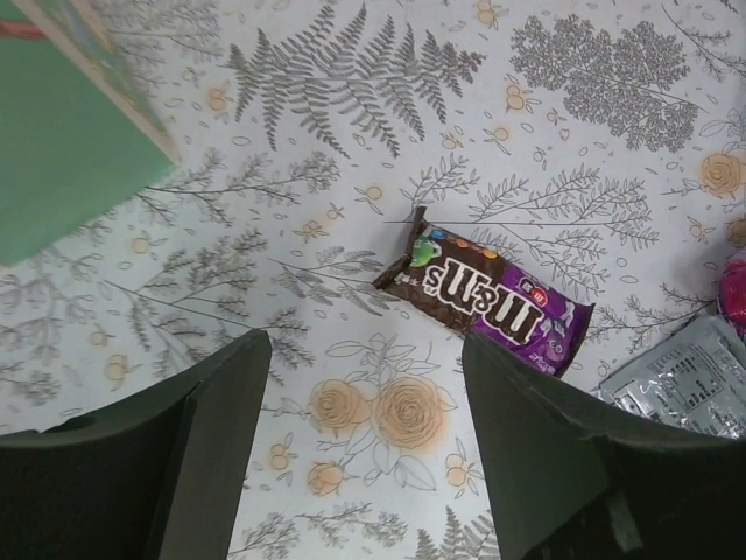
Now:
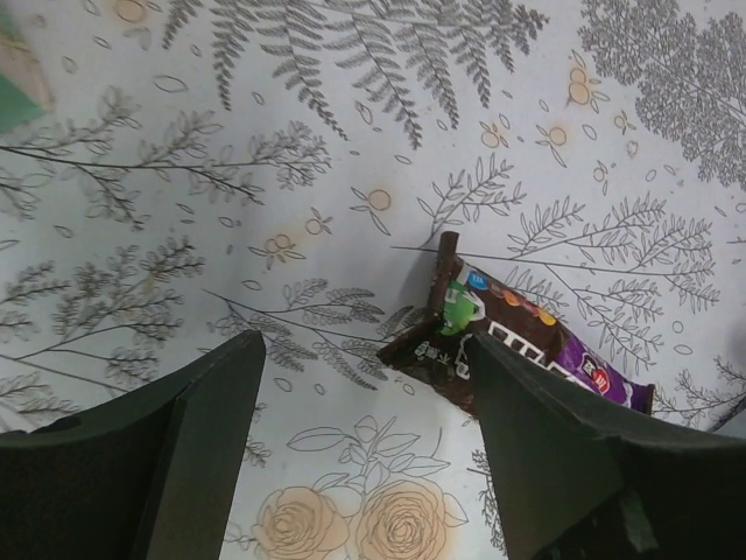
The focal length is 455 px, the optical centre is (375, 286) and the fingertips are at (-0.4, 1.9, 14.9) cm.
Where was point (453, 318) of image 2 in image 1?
[418, 256]
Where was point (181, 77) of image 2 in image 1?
[247, 136]
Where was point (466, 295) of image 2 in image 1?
[428, 243]
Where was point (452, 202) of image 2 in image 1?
[425, 188]
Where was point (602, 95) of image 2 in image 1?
[534, 100]
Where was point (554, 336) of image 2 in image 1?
[497, 266]
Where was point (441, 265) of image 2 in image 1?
[413, 227]
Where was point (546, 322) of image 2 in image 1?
[488, 256]
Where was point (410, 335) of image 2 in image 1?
[391, 269]
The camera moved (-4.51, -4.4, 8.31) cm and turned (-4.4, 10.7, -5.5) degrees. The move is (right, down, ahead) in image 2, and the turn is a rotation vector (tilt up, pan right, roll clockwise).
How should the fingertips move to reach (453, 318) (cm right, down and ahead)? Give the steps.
Match in image 1: (418, 256)
Lens distortion: small
Corrected for the turn = (418, 256) rotated by (4.4, -10.7, 5.5) degrees = (337, 221)
Disparity in x = 337 − 453 = -116 px
Pixels from centre = 337 − 375 = -38 px
Depth = (focal length × move right − pixels from centre × move ahead) ÷ disparity = (455 × (-4.51) − (-38) × 8.31) ÷ (-116) = (-2052.05 − (-315.78)) ÷ (-116) = -1736.27 ÷ (-116) = 15.0 cm
Right of the camera = (x − centre x) × depth ÷ focal length = (453 − 375) × 15.0 ÷ 455 = 2.6 cm
Down from the camera = (y − centre y) × depth ÷ focal length = (318 − 286) × 15.0 ÷ 455 = 1.1 cm
Offset = (right, down, depth) − fingertips = (2.6, 1.1, 15.0) − (-0.4, 1.9, 14.9) = (3.0, -0.8, 0.1) cm
Between the fingers? maybe
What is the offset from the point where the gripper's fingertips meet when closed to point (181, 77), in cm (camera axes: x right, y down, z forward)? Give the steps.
Match in image 1: (247, 136)
Lens distortion: small
Corrected for the turn = (247, 136) rotated by (4.4, -10.7, 5.5) degrees = (162, 66)
Disparity in x = 162 − 181 = -19 px
Pixels from centre = 162 − 375 = -213 px
Depth = (focal length × move right − pixels from centre × move ahead) ÷ disparity = (455 × (-4.51) − (-213) × 8.31) ÷ (-19) = (-2052.05 − (-1770.03)) ÷ (-19) = -282.02 ÷ (-19) = 14.8 cm
Right of the camera = (x − centre x) × depth ÷ focal length = (181 − 375) × 14.8 ÷ 455 = -6.3 cm
Down from the camera = (y − centre y) × depth ÷ focal length = (77 − 286) × 14.8 ÷ 455 = -6.8 cm
Offset = (right, down, depth) − fingertips = (-6.3, -6.8, 14.8) − (-0.4, 1.9, 14.9) = (-5.9, -8.7, -0.1) cm
Between the fingers? no
